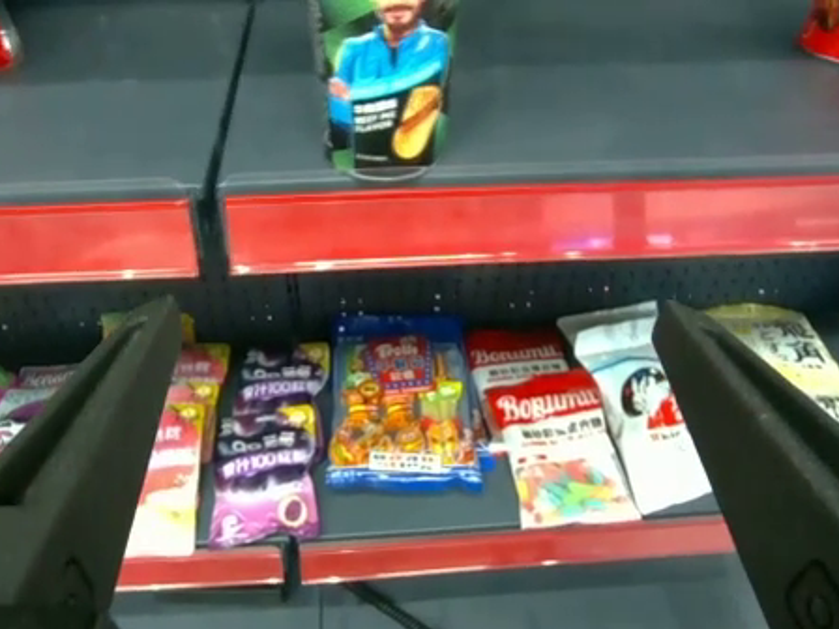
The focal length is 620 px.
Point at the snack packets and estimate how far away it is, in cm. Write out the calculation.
Pixel: (405, 405)
Opposite edges: (336, 404), (471, 404)
Size in the image = 471 - 336 = 135 px
Real size ≈ 15.1 cm
Depth = focal length × real size / size in the image = 620 × 15.1 / 135 = 69.3 cm
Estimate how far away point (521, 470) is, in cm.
65.5
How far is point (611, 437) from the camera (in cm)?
68.3
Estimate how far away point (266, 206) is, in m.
0.312
